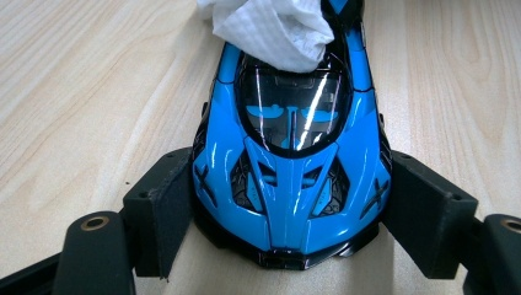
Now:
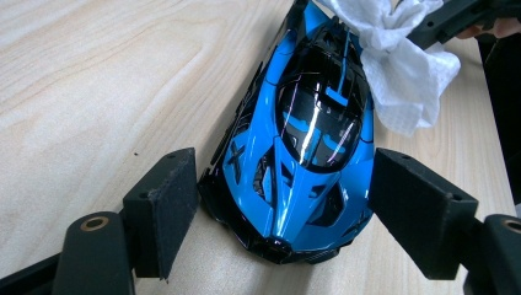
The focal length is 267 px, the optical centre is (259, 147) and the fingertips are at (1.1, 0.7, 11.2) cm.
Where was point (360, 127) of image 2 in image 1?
[351, 78]
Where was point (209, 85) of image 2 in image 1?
[189, 90]
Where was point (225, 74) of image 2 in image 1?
[203, 73]
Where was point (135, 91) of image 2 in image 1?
[118, 122]
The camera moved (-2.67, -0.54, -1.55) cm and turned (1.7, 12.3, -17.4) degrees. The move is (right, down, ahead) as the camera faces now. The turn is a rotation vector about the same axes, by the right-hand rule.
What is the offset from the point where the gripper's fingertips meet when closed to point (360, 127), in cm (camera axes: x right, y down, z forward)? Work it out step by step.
Match in image 1: (351, 78)
Lens distortion: small
Without the rotation = (351, 78) rotated by (-1.7, -12.3, 17.4) degrees = (305, 110)
Shift in x = 305 - 360 = -55 px
Pixels from centre = 305 - 259 = 46 px
Depth = (focal length * move right - pixels from centre * move ahead) / shift = (267 * (-2.67) - 46 * (-1.55)) / (-55) = (-712.89 - (-71.3)) / (-55) = -641.59 / (-55) = 11.7 cm
Right of the camera = (x - centre x) * depth / focal length = (360 - 259) * 11.7 / 267 = 4.4 cm
Down from the camera = (y - centre y) * depth / focal length = (127 - 147) * 11.7 / 267 = -0.9 cm
Offset = (right, down, depth) - fingertips = (4.4, -0.9, 11.7) - (1.1, 0.7, 11.2) = (3.3, -1.6, 0.5) cm
Between the fingers? maybe
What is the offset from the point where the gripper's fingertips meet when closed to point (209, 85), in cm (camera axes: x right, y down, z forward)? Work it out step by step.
Match in image 1: (189, 90)
Lens distortion: small
Without the rotation = (189, 90) rotated by (-1.7, -12.3, 17.4) degrees = (146, 66)
Shift in x = 146 - 209 = -63 px
Pixels from centre = 146 - 259 = -113 px
Depth = (focal length * move right - pixels from centre * move ahead) / shift = (267 * (-2.67) - (-113) * (-1.55)) / (-63) = (-712.89 - 175.15) / (-63) = -888.04 / (-63) = 14.1 cm
Right of the camera = (x - centre x) * depth / focal length = (209 - 259) * 14.1 / 267 = -2.6 cm
Down from the camera = (y - centre y) * depth / focal length = (85 - 147) * 14.1 / 267 = -3.3 cm
Offset = (right, down, depth) - fingertips = (-2.6, -3.3, 14.1) - (1.1, 0.7, 11.2) = (-3.7, -4.0, 2.9) cm
Between the fingers? no
